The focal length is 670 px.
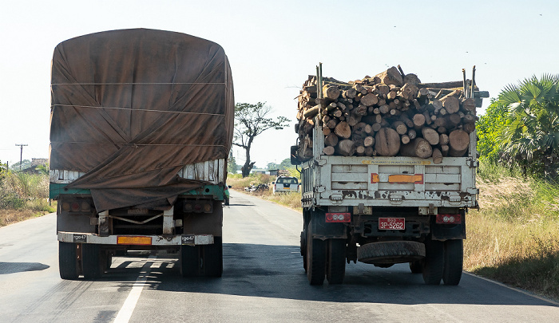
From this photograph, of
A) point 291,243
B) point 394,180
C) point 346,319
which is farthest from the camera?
point 291,243

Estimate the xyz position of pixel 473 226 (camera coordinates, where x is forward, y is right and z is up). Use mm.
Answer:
(15578, 4519, -1522)

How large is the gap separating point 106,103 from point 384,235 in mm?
4590

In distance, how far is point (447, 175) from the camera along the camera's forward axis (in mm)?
9609

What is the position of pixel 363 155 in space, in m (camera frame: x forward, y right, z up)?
(9.61, 1.21, 0.09)

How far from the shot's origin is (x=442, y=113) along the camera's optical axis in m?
9.58

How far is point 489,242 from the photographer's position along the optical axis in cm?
1355

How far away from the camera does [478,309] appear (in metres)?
8.04

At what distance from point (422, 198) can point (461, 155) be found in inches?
35.2

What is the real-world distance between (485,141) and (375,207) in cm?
2234

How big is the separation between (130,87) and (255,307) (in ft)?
13.3

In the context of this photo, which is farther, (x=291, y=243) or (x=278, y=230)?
(x=278, y=230)

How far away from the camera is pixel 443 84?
11.2m

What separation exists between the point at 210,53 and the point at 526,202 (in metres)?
11.0

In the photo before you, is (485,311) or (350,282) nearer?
(485,311)

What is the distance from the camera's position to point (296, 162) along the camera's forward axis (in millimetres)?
13047

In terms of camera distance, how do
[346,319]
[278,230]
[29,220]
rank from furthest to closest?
[29,220], [278,230], [346,319]

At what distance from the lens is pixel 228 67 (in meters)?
11.1

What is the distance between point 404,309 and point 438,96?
356 cm

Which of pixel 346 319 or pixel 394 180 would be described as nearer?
pixel 346 319

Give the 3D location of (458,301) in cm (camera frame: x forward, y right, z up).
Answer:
(855, 229, -179)

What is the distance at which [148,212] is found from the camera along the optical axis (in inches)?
396

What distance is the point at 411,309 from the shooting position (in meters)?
7.96
